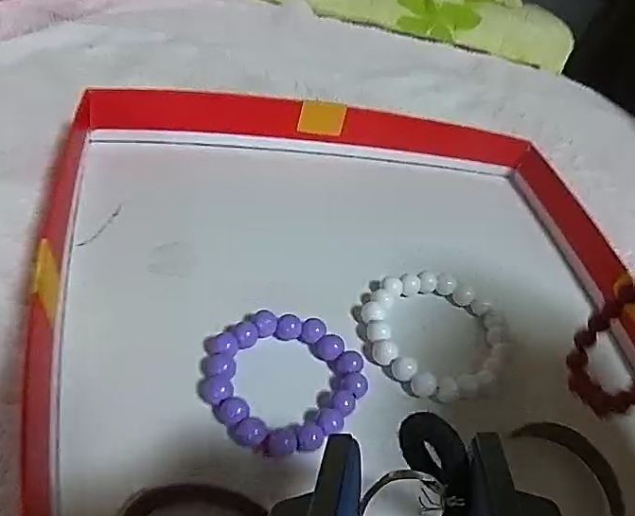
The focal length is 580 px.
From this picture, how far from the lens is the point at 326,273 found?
0.811 feet

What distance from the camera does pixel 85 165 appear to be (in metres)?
0.26

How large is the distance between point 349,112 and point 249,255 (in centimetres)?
11.4

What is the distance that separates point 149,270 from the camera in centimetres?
22.4

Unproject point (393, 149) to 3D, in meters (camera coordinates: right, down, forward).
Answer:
(0.043, -0.063, 0.330)

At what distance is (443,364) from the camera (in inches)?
8.84

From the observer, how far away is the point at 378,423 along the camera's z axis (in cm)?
19.6

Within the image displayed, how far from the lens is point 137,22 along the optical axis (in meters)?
0.43

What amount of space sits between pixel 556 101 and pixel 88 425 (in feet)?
1.76

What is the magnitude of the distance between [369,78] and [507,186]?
0.507 ft

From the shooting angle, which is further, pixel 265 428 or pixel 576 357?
pixel 576 357

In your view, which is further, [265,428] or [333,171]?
[333,171]

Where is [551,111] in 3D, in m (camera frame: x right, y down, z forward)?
(0.220, -0.145, 0.515)

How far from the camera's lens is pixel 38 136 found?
0.28 metres

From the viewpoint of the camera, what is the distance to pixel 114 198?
0.820 ft

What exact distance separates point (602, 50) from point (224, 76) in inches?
35.34

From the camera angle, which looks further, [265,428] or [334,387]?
[334,387]

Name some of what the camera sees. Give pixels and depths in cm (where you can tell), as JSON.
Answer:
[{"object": "red-rimmed tray", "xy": [303, 116], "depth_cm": 30.7}, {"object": "purple bead bracelet", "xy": [286, 382]}, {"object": "thin silver ring", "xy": [402, 509]}, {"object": "white bead bracelet", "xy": [432, 348]}, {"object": "dark red bead bracelet", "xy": [625, 348]}]
